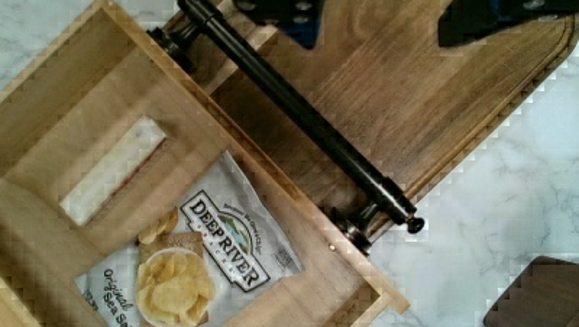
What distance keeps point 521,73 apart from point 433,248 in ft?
0.63

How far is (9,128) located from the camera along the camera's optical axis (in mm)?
419

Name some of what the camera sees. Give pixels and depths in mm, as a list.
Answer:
- chip bag (194, 269): 396 mm

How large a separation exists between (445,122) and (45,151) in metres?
0.40

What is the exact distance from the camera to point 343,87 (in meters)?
0.45

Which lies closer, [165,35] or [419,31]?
[165,35]

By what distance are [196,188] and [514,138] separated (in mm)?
314

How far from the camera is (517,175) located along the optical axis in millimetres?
439

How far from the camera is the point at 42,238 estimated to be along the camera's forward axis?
0.45m

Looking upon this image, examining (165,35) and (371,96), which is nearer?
(165,35)

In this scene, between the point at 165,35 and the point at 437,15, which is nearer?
the point at 165,35

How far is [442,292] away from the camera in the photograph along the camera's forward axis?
438mm

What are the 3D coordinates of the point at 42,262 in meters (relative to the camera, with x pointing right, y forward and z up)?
(-0.244, 0.446, -0.098)

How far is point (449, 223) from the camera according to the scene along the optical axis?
1.454ft

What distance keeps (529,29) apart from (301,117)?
0.25 metres

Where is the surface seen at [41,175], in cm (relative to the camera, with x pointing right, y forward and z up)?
(-25.3, 45.8, -1.2)

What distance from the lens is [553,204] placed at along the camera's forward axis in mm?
434

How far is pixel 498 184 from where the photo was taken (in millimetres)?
441
